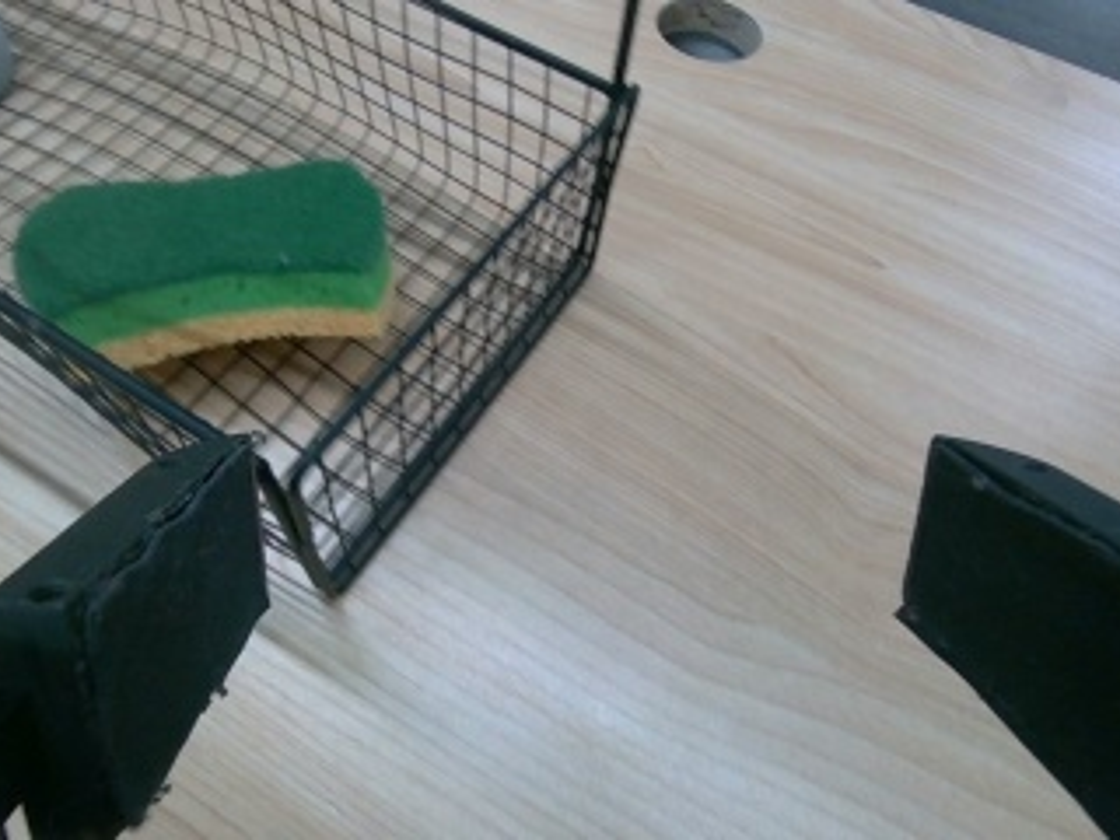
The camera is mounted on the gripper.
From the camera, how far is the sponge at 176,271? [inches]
7.9
